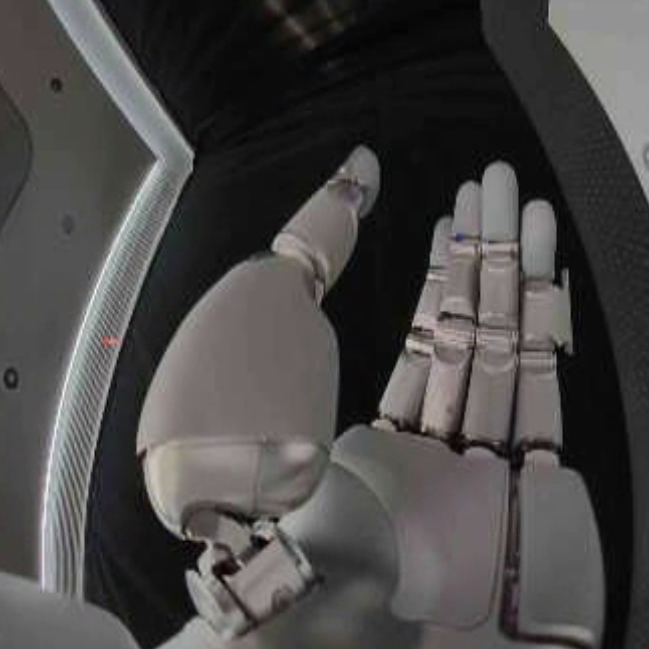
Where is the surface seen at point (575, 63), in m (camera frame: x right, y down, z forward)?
(0.255, -0.209, 0.146)

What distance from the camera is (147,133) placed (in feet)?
4.521

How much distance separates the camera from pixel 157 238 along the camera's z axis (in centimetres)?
148.5

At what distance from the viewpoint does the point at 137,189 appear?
1385mm

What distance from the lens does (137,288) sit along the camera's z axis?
4.630 ft

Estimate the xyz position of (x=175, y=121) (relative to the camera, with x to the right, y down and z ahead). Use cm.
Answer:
(-103.5, -102.8, 148.9)

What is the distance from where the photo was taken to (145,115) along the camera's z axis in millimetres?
1351

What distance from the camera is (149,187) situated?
1.424 meters

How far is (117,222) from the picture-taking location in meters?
1.317

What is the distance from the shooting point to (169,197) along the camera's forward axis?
1.517 meters

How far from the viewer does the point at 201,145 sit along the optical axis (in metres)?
1.623
